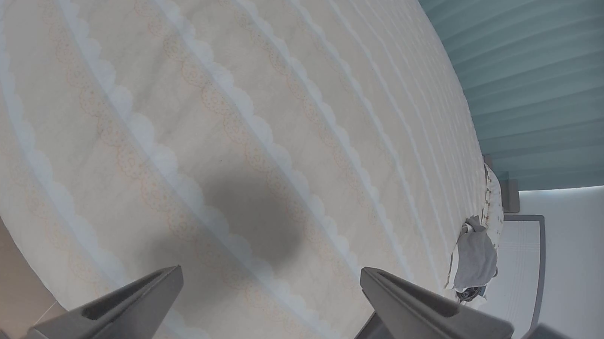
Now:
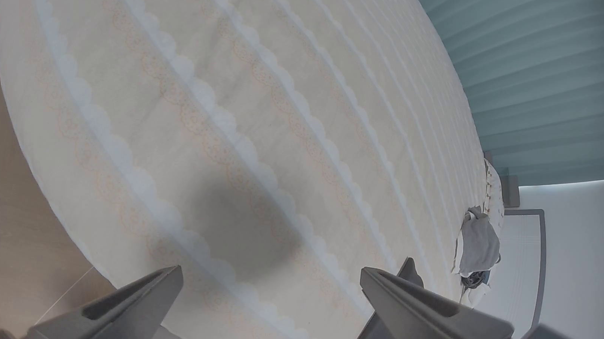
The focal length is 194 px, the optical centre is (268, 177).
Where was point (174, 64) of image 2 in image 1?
[112, 98]
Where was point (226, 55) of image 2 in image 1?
[171, 80]
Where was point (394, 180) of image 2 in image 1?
[378, 206]
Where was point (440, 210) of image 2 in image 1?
[433, 228]
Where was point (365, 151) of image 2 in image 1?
[342, 178]
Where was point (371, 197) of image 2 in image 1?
[349, 229]
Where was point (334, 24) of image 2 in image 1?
[313, 28]
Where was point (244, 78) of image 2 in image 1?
[190, 106]
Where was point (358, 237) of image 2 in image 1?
[330, 274]
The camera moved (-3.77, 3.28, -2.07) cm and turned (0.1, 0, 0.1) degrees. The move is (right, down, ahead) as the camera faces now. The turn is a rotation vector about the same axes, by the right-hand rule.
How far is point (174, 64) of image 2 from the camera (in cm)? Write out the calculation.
Same point in image 1: (112, 98)
Lens distortion: too large to triangulate
Depth: about 13.1 cm
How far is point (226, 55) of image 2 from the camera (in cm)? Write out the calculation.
Same point in image 1: (171, 80)
Lens distortion: too large to triangulate
Depth: about 15.1 cm
